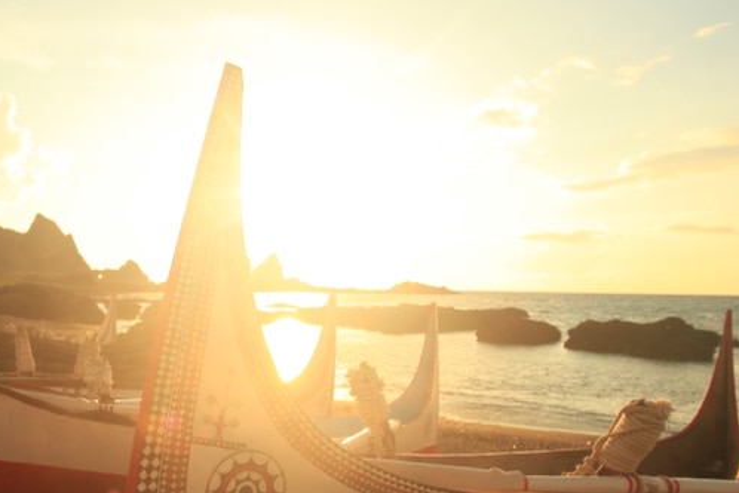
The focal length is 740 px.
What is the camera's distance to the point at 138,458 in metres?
3.86

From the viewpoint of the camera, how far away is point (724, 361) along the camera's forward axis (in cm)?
992

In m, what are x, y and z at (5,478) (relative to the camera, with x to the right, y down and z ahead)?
(-3.86, 2.47, 7.20)

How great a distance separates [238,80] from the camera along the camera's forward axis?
440cm

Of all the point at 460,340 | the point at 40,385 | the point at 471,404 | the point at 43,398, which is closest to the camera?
the point at 43,398

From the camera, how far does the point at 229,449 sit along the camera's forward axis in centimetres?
414

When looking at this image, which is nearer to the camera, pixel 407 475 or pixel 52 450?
pixel 407 475

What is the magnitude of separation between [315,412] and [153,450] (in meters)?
7.60

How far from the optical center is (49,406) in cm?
733

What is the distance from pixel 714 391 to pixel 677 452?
0.87 m

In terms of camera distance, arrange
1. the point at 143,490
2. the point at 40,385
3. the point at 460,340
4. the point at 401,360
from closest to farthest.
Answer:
the point at 143,490
the point at 40,385
the point at 401,360
the point at 460,340

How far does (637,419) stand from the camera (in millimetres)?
6814

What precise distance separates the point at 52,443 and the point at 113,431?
26.4 inches

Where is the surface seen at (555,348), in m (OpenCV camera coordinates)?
(12.25, 7.09, 53.13)

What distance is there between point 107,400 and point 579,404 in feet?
72.8

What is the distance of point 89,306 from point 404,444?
120 feet

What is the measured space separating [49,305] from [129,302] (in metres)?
27.6

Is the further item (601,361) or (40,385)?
(601,361)

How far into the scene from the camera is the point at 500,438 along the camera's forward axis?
1772 cm

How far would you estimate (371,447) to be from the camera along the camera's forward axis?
6.21m

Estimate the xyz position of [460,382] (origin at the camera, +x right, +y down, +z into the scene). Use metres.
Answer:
(3.82, 6.03, 33.37)

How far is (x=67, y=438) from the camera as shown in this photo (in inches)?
295

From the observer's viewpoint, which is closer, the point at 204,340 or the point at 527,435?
the point at 204,340
